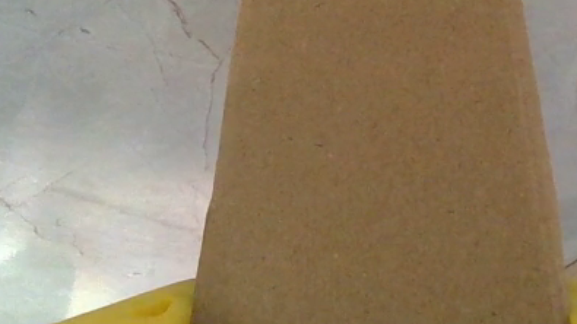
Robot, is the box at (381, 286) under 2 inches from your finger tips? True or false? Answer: true
